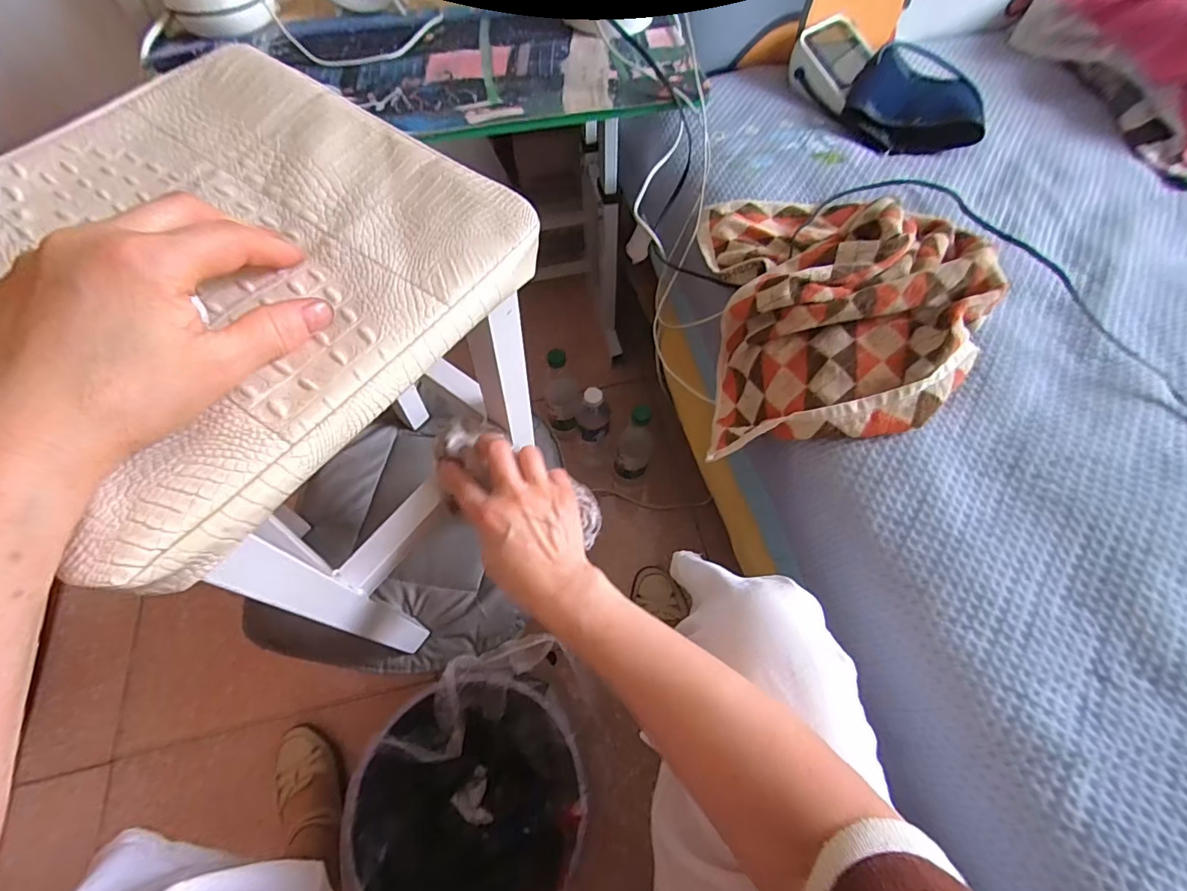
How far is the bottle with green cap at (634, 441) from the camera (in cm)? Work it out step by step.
Edge pixels: (645, 404), (627, 479)
True size ≈ 13.9 cm
Size in the image = √((645 - 627)² + (479 - 404)²) = 77 px
Focal length ≈ 510 px
Depth = focal length · true size / size in the image = 510 · 13.9 / 77 = 92.1 cm
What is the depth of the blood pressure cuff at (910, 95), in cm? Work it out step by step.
Edge pixels: (839, 114), (985, 114)
True size ≈ 22.0 cm
Size in the image = 985 - 839 = 146 px
Depth = focal length · true size / size in the image = 510 · 22.0 / 146 = 76.8 cm
